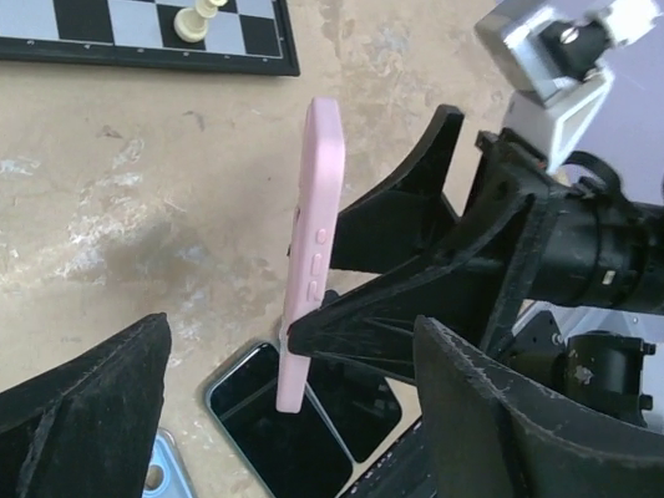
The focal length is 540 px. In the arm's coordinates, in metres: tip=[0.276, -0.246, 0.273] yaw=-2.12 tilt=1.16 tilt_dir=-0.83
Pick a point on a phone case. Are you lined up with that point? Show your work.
Phone case: at (166, 494)
Going straight down, the gripper lands at: (95, 349)
Gap right in the picture ≈ 0.053 m
Gap up in the picture ≈ -0.096 m
Picture right, in the arm's axes = (cos(yaw), sin(yaw)) = (cos(-2.12), sin(-2.12)) = (-0.522, -0.853)
Picture up, in the arm's axes = (-sin(yaw), cos(yaw)) = (0.853, -0.522)
Move = gap right × picture right + gap up × picture up = 0.053 × (-0.522, -0.853) + (-0.096) × (0.853, -0.522) = (-0.110, 0.005) m
New position = tip + move = (0.276, -0.246) + (-0.110, 0.005) = (0.166, -0.241) m
Length of the move = √((-0.110)² + 0.005²) = 0.110 m
Lined up (within 0.02 m)? 0.110 ≥ 0.02, so no
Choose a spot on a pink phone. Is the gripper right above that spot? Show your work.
Pink phone: at (324, 133)
Going straight down, the gripper lands at: (95, 349)
Gap right in the picture ≈ 0.031 m
Gap up in the picture ≈ 0.076 m
Picture right, in the arm's axes = (cos(yaw), sin(yaw)) = (cos(-2.12), sin(-2.12)) = (-0.522, -0.853)
Picture up, in the arm's axes = (-sin(yaw), cos(yaw)) = (0.853, -0.522)
Move = gap right × picture right + gap up × picture up = 0.031 × (-0.522, -0.853) + 0.076 × (0.853, -0.522) = (0.049, -0.066) m
New position = tip + move = (0.276, -0.246) + (0.049, -0.066) = (0.325, -0.312) m
Length of the move = √(0.049² + (-0.066)²) = 0.082 m
Lined up (within 0.02 m)? 0.082 ≥ 0.02, so no
